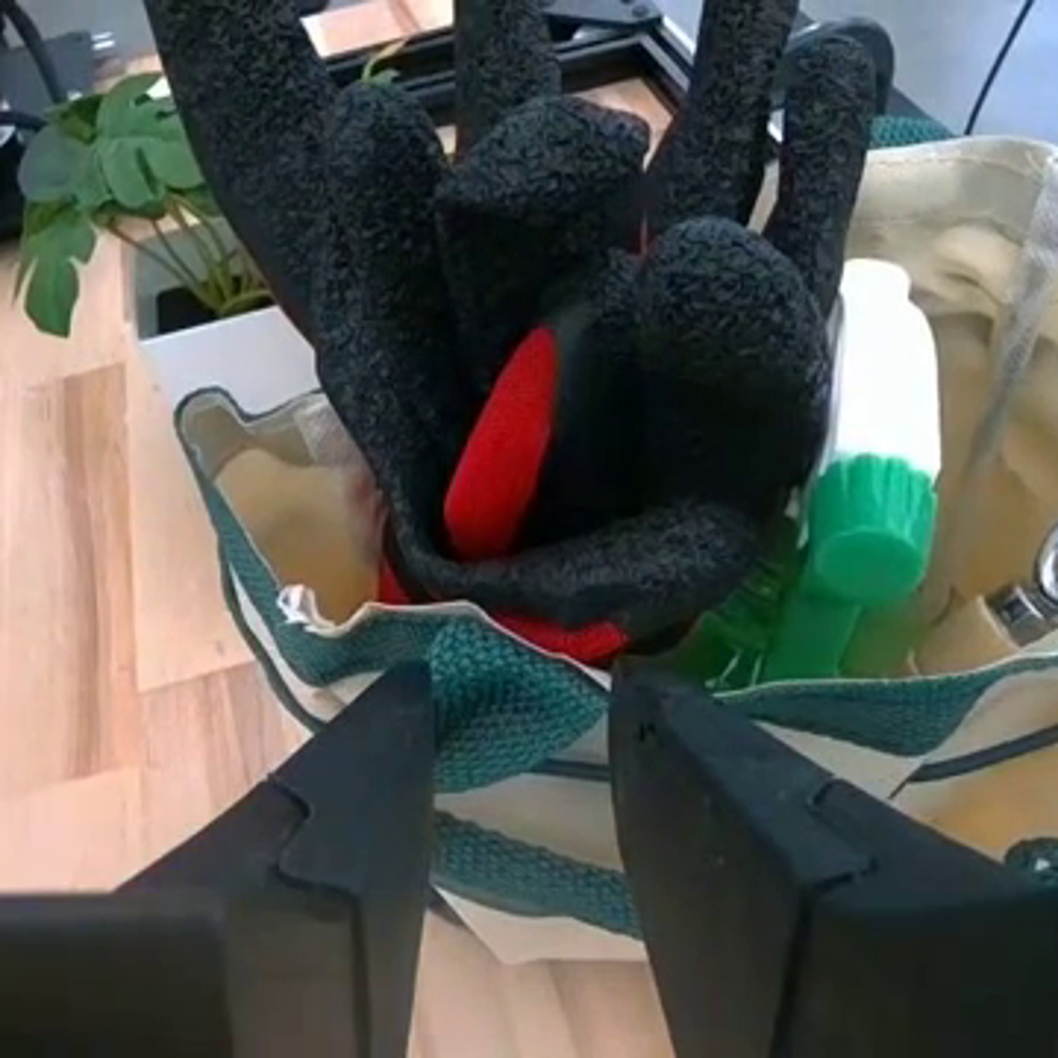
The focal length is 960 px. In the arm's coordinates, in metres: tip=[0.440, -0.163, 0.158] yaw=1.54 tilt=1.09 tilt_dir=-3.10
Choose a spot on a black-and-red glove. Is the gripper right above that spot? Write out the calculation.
Black-and-red glove: pixel (565, 324)
Going straight down, the gripper lands at: (528, 713)
Offset right in the picture ≈ 0.010 m
Offset up in the picture ≈ 0.045 m
Picture right, in the arm's axes = (cos(yaw), sin(yaw)) = (cos(1.54), sin(1.54)) = (0.031, 1.000)
Picture up, in the arm's axes = (-sin(yaw), cos(yaw)) = (-1.000, 0.031)
Move = offset right × picture right + offset up × picture up = 0.010 × (0.031, 1.000) + 0.045 × (-1.000, 0.031) = (-0.045, 0.011) m
Target = tip + move = (0.440, -0.163) + (-0.045, 0.011) = (0.395, -0.152) m
Length of the move = √((-0.045)² + 0.011²) = 0.046 m
Lined up (within 0.02 m)? 0.046 ≥ 0.02, so no
